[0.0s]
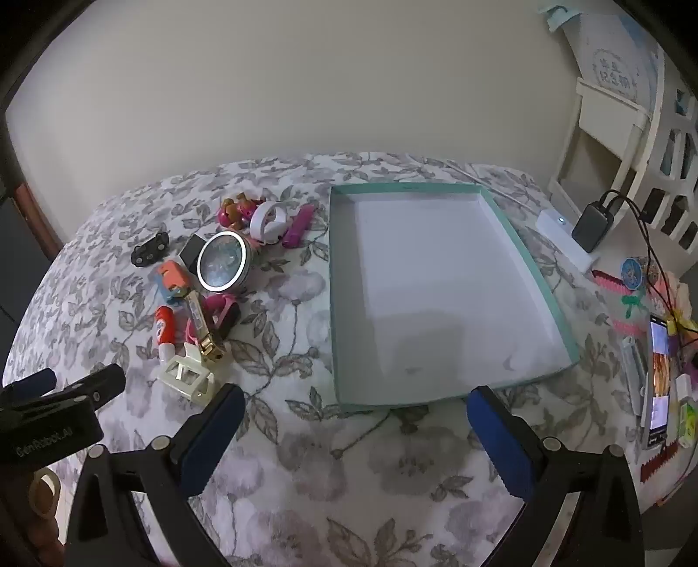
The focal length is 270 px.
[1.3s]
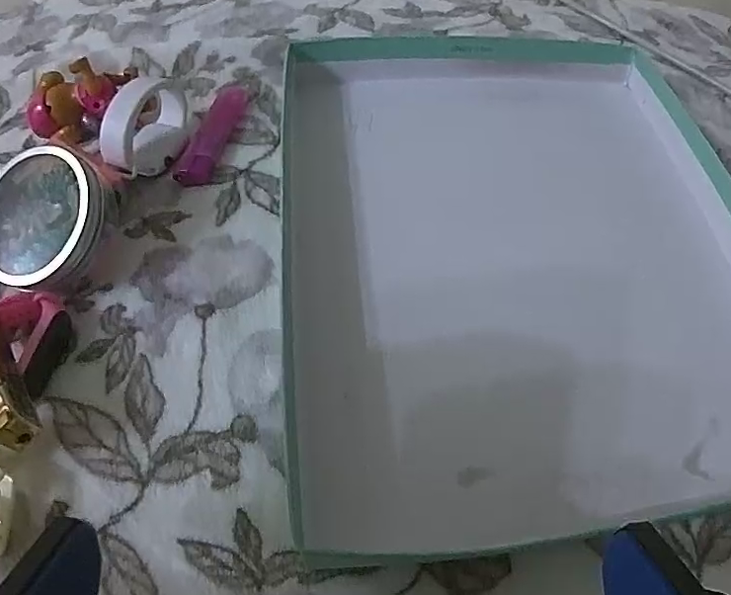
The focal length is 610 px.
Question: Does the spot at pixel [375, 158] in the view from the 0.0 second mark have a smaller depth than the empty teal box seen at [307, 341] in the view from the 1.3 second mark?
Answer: No

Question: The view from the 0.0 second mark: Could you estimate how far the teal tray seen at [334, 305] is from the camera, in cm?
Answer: 26.7

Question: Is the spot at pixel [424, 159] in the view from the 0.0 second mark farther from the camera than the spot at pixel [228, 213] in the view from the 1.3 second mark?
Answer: Yes

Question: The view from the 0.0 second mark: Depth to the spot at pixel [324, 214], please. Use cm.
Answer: 35.8

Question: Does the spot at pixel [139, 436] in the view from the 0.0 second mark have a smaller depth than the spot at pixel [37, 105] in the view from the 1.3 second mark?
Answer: Yes

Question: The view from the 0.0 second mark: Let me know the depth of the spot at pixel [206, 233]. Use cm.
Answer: 35.7

